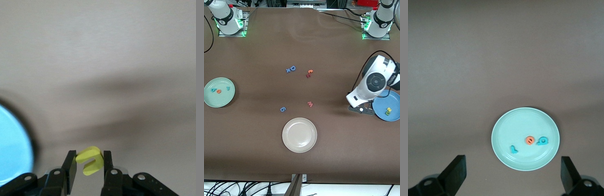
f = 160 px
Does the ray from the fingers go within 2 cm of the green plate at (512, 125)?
No

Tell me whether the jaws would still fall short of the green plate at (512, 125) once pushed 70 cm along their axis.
No

